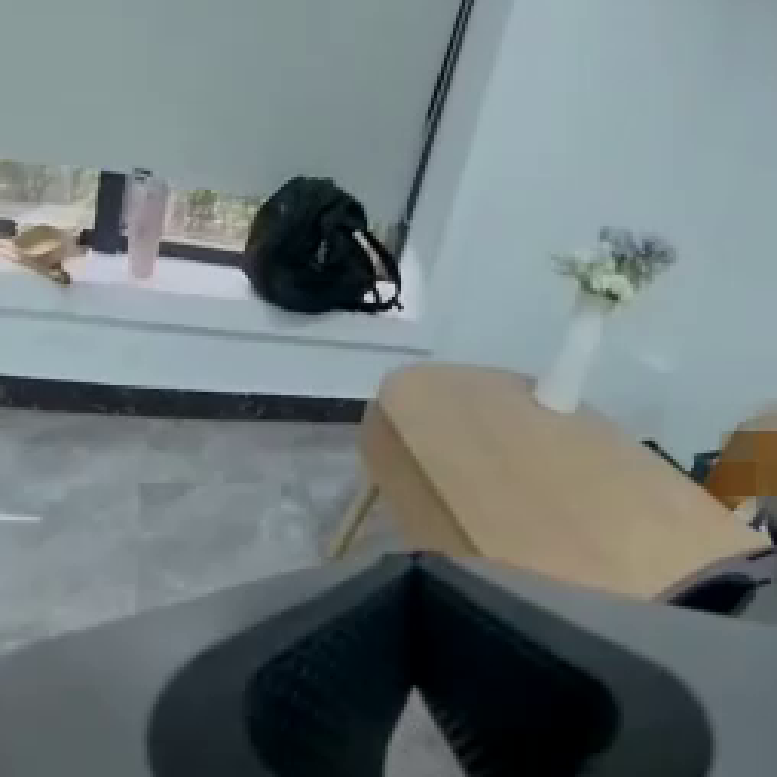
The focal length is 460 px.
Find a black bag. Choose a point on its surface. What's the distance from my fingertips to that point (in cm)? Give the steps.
Where the fingertips would meet: at (437, 544), depth ≈ 11.0 cm
Black bag: at (319, 249), depth ≈ 108.9 cm
Ahead = object depth − fingertip depth = 108.9 − 11.0 = 97.9 cm
Right of the fingertips ≈ -21.5 cm
Down from the fingertips ≈ -25.3 cm
Straight-line distance = √(ahead² + right² + down²) = √(97.9² + (-21.5)² + (-25.3)²) = 103.4 cm
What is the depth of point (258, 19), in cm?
107.9
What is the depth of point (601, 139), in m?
1.39
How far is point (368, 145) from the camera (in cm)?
136.5
